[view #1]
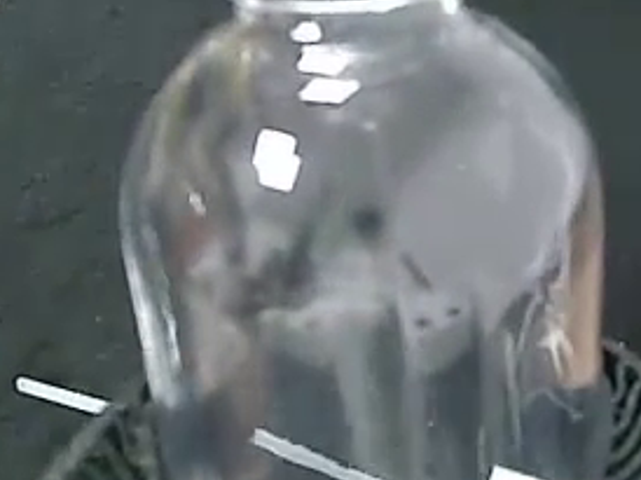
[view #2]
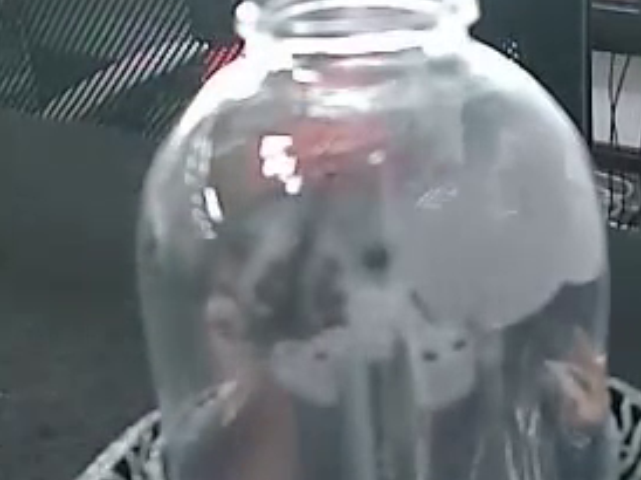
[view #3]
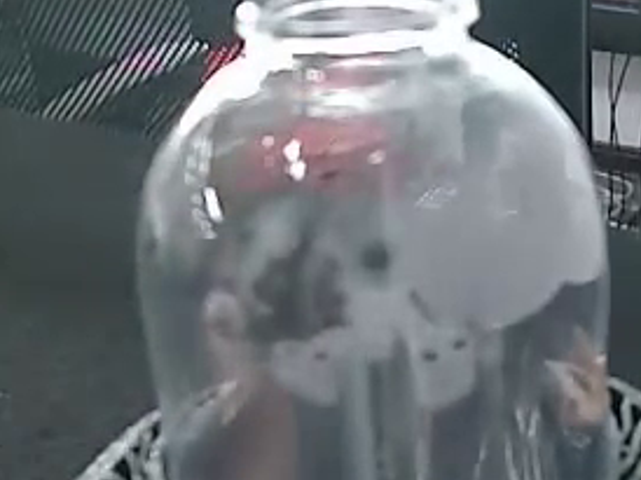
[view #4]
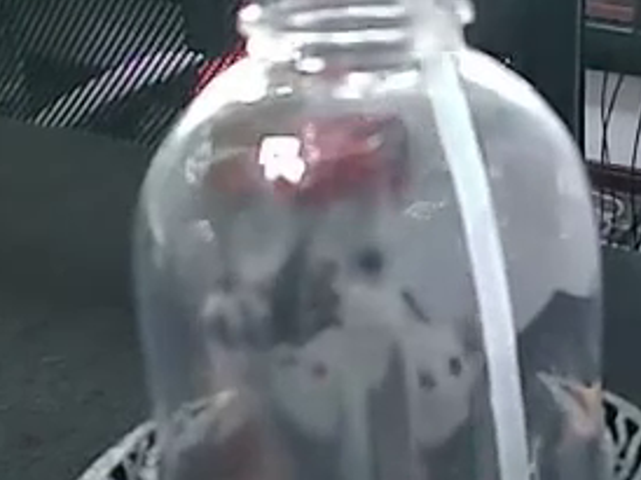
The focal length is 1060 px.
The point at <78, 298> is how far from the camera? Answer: 42.3 centimetres
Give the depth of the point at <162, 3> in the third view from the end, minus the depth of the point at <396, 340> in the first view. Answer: 41.9 centimetres
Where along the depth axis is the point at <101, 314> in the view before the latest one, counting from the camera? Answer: 40.9 centimetres
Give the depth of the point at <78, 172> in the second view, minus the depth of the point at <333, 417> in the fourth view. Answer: 39.8 centimetres
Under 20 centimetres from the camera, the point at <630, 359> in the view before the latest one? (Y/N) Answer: N
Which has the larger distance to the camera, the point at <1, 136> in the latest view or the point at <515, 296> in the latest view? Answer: The point at <1, 136> in the latest view
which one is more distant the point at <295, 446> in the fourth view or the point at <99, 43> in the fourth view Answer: The point at <99, 43> in the fourth view
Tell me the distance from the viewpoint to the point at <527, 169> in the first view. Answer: 12.1 centimetres
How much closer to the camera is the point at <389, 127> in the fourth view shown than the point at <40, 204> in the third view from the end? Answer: 37.6 centimetres
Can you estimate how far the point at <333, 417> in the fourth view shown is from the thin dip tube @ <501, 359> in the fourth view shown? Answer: 2.0 centimetres
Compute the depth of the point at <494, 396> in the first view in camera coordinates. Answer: 12.5 centimetres
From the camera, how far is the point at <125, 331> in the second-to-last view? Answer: 39.8 centimetres
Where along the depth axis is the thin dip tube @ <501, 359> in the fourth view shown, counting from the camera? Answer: 11.9 centimetres
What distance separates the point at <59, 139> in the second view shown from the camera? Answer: 55.4 centimetres
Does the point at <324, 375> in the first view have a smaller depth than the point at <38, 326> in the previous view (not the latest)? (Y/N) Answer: Y
